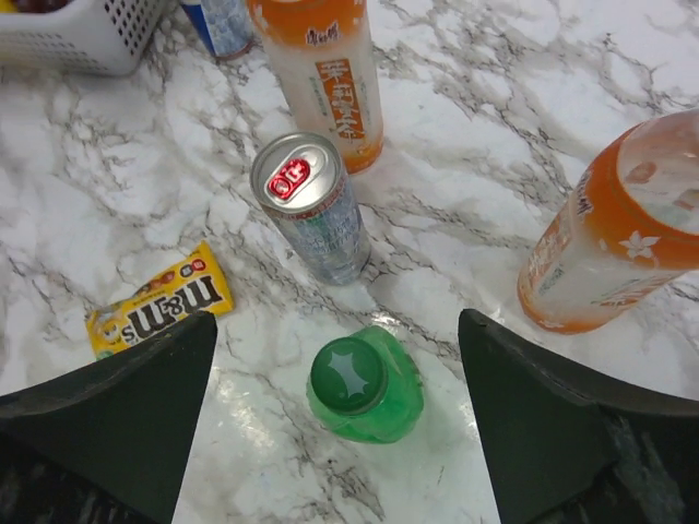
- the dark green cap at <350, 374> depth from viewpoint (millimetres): 161
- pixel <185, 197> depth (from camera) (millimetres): 399
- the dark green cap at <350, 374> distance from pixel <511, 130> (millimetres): 295
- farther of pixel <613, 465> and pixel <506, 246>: pixel <506, 246>
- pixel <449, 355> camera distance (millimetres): 316
